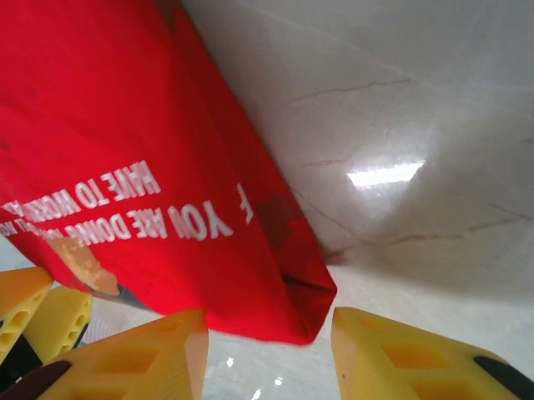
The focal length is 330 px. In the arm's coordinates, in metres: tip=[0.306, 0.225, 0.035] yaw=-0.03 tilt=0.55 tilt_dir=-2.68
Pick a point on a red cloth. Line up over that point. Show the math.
Red cloth: pixel (134, 157)
Spot straight below the gripper: (268, 324)
Error right in the picture ~ -0.039 m
Error up in the picture ~ 0.042 m
Picture right, in the arm's axes = (cos(yaw), sin(yaw)) = (cos(-0.03), sin(-0.03)) = (1.000, -0.030)
Picture up, in the arm's axes = (-sin(yaw), cos(yaw)) = (0.030, 1.000)
Move = error right * picture right + error up * picture up = -0.039 * (1.000, -0.030) + 0.042 * (0.030, 1.000) = (-0.038, 0.043) m
Goal = tip + move = (0.306, 0.225) + (-0.038, 0.043) = (0.268, 0.268) m
Length of the move = sqrt((-0.038)**2 + 0.043**2) = 0.057 m
Lined up before the move (within 0.02 m)? 0.057 >= 0.02, so no
